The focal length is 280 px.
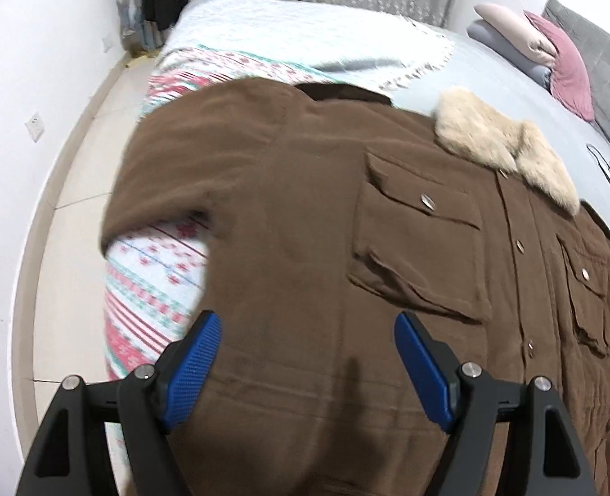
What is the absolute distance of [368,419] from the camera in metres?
0.129

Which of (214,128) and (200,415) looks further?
(214,128)

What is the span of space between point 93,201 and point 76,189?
13.5 cm

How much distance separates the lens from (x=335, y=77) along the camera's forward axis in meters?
0.354

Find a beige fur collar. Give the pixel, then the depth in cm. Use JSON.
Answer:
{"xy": [506, 150], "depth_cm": 25.7}

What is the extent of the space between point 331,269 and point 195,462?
14.0 centimetres

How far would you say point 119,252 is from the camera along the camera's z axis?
16.8 cm

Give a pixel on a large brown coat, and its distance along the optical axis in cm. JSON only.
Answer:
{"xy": [299, 240], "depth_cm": 17.8}

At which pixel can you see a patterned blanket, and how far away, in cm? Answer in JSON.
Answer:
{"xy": [155, 285], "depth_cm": 15.7}

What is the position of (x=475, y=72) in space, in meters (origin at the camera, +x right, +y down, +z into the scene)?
(0.475, -0.487, 0.549)

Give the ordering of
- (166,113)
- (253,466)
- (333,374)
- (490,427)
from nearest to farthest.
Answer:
(490,427) < (253,466) < (333,374) < (166,113)

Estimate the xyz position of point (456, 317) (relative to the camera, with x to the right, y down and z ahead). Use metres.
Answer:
(0.106, 0.049, 0.170)

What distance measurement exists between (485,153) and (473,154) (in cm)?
1.7

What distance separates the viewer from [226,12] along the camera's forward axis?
22.19 inches

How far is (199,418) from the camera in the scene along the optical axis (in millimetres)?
112

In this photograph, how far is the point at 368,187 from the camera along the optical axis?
0.217 metres

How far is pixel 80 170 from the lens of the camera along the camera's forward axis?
752mm

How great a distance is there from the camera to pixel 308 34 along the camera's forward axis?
483 mm

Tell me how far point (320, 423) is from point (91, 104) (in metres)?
1.577

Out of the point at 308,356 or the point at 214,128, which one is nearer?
the point at 308,356
